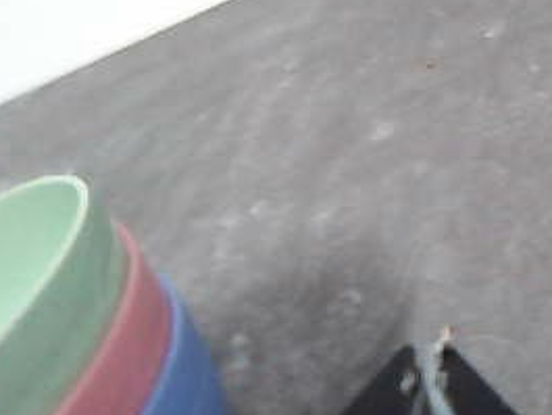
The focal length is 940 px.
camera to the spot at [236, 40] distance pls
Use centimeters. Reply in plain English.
Depth: 73.6 cm.
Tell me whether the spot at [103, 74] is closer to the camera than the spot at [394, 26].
no
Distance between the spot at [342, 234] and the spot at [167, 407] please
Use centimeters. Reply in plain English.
They're about 15.7 cm apart.
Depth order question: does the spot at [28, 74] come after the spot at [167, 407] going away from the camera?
yes
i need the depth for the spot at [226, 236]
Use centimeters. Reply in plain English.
Estimated at 48.7 cm.
